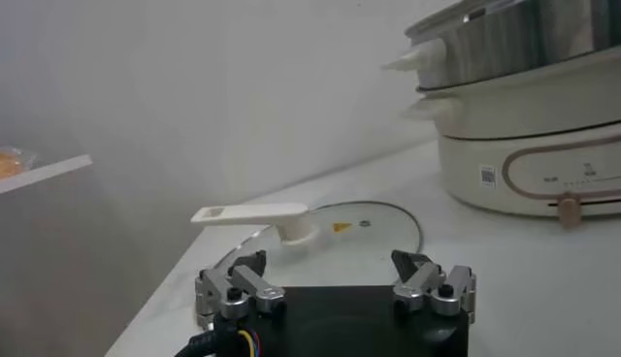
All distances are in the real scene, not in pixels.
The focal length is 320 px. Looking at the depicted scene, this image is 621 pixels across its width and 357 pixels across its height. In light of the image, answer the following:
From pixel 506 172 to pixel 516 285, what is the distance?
0.110m

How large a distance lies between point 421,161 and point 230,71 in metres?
0.446

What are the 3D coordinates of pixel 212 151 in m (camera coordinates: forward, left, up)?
(0.754, 0.233, 0.075)

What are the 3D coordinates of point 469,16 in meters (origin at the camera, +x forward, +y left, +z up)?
(0.282, -0.141, 0.148)

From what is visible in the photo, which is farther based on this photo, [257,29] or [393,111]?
[393,111]

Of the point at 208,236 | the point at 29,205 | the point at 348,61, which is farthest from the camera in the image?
the point at 29,205

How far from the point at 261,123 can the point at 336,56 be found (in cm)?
22.0

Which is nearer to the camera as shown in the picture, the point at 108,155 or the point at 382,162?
the point at 382,162

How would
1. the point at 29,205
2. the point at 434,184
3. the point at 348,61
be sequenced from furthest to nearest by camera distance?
1. the point at 29,205
2. the point at 348,61
3. the point at 434,184

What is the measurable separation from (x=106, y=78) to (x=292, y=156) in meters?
0.450

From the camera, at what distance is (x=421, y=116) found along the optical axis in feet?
1.156

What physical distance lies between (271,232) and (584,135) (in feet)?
1.352

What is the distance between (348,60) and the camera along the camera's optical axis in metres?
0.688

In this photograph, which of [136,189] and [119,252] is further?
[119,252]

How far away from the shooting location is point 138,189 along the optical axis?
2.581 feet

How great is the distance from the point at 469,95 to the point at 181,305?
16.01 inches

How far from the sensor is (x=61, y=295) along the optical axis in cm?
88.6

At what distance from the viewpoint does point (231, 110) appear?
2.377 feet

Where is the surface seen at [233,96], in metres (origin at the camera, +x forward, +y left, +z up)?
(0.715, 0.173, 0.195)

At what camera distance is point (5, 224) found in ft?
2.691

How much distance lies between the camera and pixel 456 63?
0.307 meters

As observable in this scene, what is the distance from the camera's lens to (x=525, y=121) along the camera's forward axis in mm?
279

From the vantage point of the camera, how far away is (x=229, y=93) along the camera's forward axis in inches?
28.09
